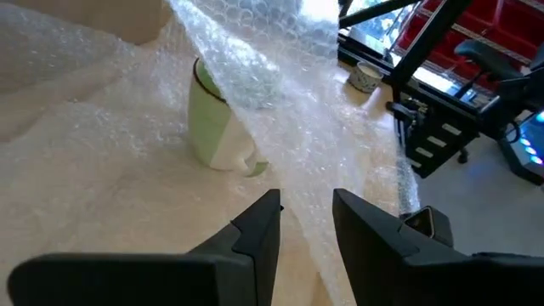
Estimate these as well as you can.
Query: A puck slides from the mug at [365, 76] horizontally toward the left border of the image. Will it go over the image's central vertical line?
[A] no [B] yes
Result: [B]
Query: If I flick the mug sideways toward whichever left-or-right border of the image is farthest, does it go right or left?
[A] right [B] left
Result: [B]
